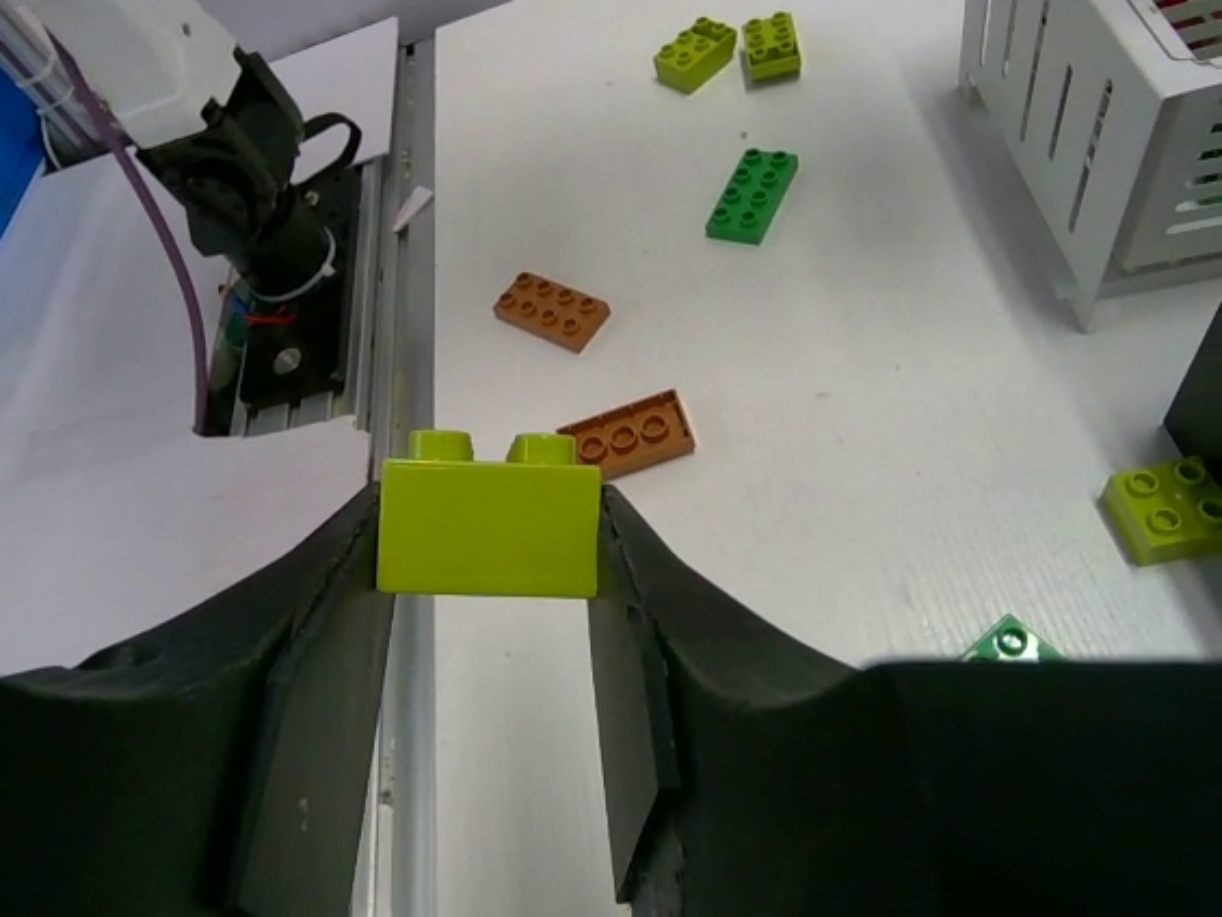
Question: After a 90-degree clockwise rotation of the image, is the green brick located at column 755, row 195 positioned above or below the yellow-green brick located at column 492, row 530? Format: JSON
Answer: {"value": "below"}

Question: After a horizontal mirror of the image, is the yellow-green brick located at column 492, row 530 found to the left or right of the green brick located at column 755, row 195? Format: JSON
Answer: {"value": "right"}

